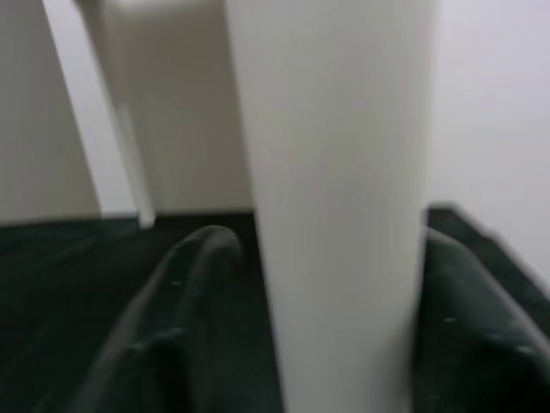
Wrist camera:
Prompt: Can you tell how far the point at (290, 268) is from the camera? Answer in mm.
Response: 66 millimeters

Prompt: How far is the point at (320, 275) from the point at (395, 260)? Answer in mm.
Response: 14 millimeters

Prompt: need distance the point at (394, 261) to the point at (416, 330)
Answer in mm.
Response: 13 millimeters

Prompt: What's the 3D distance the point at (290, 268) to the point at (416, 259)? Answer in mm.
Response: 23 millimeters

